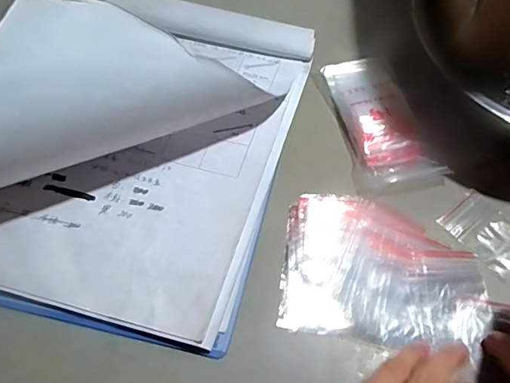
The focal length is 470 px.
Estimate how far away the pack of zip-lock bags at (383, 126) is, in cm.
42.5
